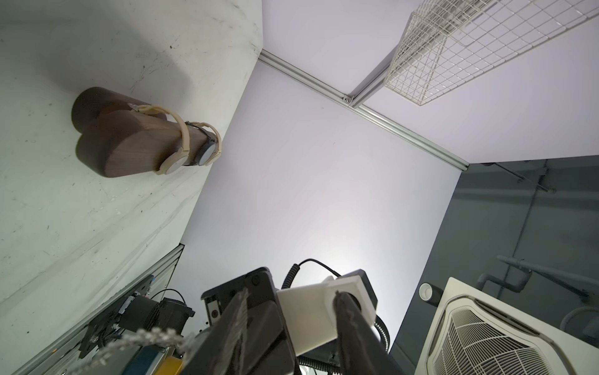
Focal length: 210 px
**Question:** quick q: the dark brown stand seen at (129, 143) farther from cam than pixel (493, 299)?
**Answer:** no

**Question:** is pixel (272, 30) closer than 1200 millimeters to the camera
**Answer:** yes

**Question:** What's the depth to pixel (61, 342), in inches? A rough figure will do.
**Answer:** ~12 inches

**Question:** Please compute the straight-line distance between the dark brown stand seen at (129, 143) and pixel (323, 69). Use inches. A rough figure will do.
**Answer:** ~28 inches

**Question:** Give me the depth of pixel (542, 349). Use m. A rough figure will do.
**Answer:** ~1.28 meters

